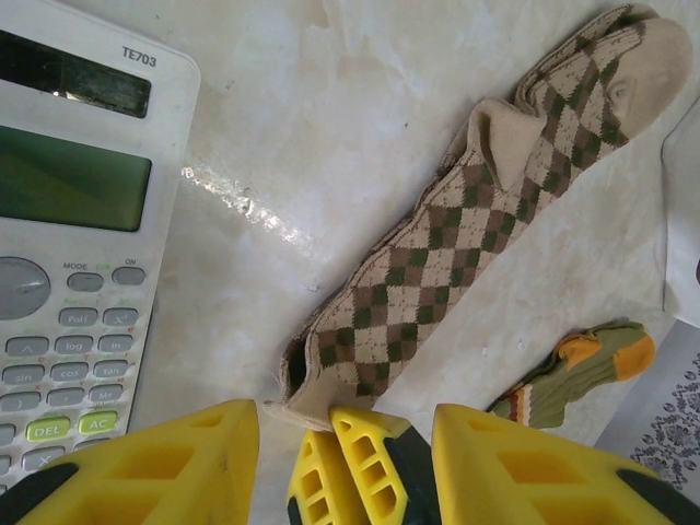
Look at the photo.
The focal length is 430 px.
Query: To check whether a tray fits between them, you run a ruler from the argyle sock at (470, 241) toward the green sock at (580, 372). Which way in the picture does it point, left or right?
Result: right
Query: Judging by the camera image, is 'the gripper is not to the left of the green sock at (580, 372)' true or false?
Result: false
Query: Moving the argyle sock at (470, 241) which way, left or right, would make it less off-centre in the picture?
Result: left
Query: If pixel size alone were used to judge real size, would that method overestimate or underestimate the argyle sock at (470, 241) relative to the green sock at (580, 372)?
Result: overestimate
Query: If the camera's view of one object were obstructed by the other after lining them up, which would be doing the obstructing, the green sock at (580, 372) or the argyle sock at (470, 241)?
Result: the argyle sock
